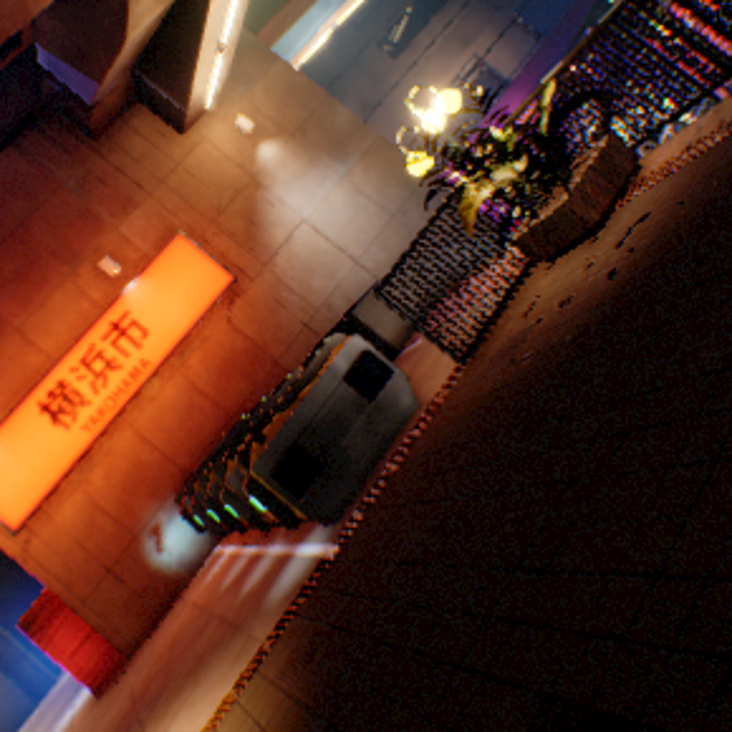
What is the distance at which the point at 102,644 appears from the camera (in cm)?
1512

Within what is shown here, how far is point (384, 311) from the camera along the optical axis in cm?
1330

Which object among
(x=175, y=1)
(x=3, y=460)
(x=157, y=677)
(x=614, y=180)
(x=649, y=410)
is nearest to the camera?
(x=649, y=410)

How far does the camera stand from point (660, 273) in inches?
230

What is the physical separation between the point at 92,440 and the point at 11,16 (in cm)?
810

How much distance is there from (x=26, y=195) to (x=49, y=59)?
117 inches

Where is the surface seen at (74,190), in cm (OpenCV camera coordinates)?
(-631, -379, 1646)

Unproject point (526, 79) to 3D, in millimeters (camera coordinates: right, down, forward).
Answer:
(5040, -9249, 26136)

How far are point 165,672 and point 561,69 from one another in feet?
29.4

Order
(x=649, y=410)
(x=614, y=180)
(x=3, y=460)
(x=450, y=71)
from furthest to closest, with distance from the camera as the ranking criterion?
(x=450, y=71) → (x=3, y=460) → (x=614, y=180) → (x=649, y=410)

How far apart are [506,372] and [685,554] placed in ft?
12.8

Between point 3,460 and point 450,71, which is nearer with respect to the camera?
point 3,460

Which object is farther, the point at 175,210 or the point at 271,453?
the point at 175,210

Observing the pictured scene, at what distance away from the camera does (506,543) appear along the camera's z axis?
491cm

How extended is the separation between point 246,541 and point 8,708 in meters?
17.9

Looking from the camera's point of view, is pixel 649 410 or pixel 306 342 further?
pixel 306 342

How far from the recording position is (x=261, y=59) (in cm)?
1856

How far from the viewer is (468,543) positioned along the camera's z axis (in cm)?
538

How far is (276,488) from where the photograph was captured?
8.68m

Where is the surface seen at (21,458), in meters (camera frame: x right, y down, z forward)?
(-6.60, 1.77, 14.93)

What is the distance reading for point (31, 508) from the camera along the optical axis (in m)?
14.8

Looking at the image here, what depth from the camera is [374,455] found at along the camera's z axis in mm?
9098

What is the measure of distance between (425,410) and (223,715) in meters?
3.52
